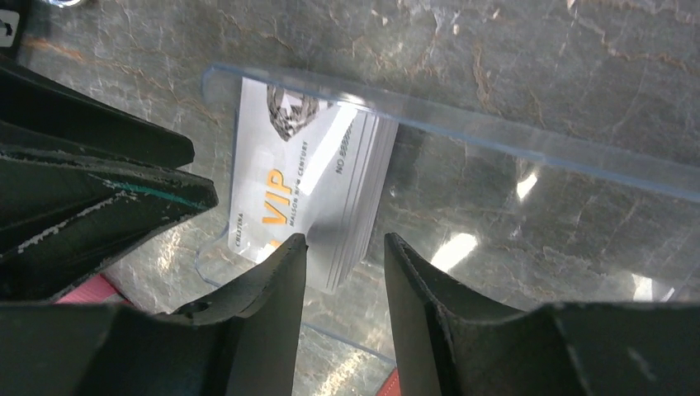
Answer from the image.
> What's farther from the viewpoint: the spot at (223, 45) or the spot at (379, 115)?
the spot at (223, 45)
> So how far away from us is the spot at (291, 221) in this picture? Roughly is fine. Spell it out.
sixteen centimetres
> The spot at (30, 293) or the spot at (579, 299), which one's closer?
the spot at (30, 293)
> For the log: distance between the spot at (470, 367) and the spot at (223, 45)? Roughly is fine. Spell it out.
twenty centimetres
> distance from camera to the spot at (484, 210)? Roughly is fine. Spell it out.
seventeen centimetres
